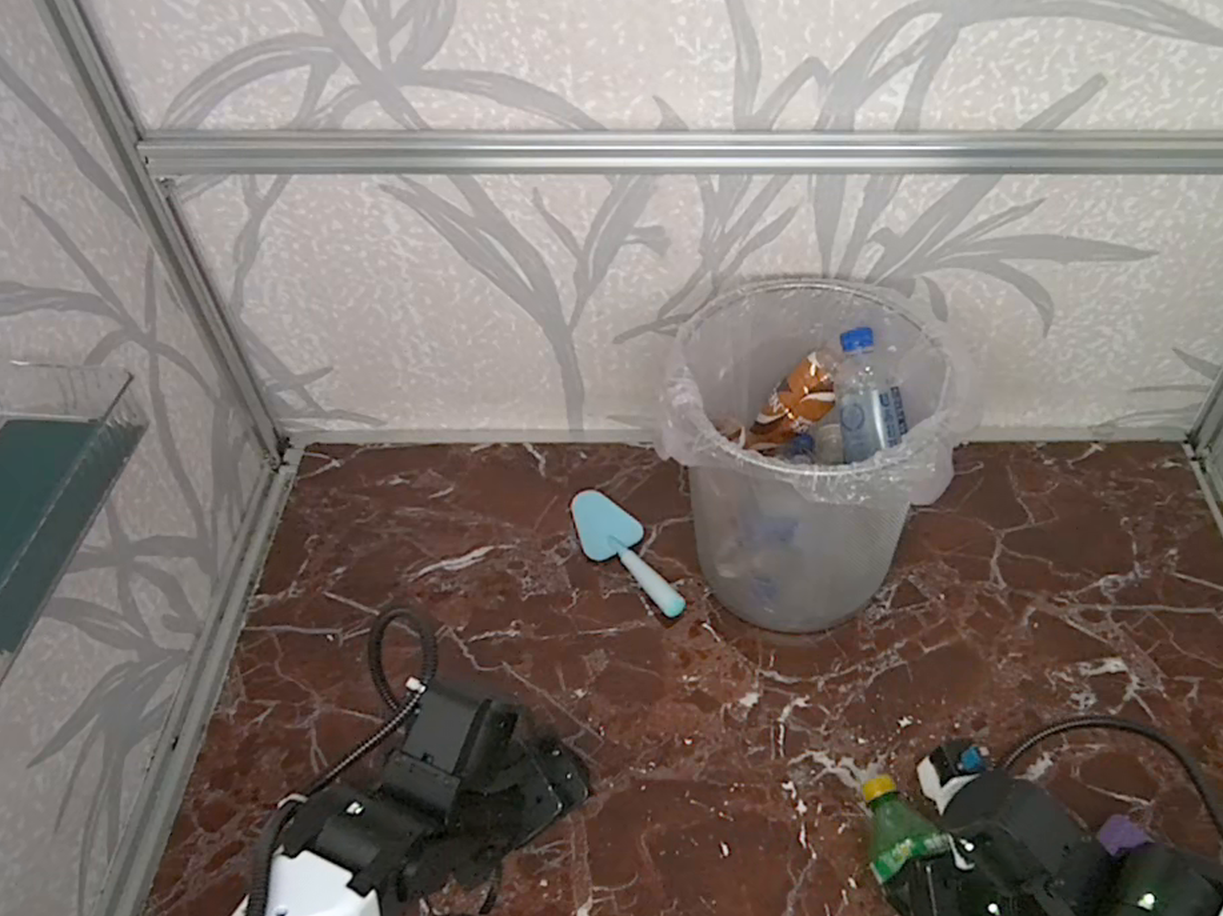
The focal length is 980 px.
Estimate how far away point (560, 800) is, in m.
0.729
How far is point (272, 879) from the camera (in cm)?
53.1
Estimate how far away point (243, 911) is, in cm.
51.4
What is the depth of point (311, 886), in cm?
53.4
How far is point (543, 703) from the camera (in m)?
1.005
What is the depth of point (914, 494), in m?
0.832
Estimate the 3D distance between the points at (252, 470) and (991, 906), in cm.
103.4
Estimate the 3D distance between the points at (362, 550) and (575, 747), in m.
0.366
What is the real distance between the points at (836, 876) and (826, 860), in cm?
1.7
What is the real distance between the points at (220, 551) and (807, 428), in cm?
71.4
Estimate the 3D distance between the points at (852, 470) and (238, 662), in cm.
67.7
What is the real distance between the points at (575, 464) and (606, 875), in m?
0.519
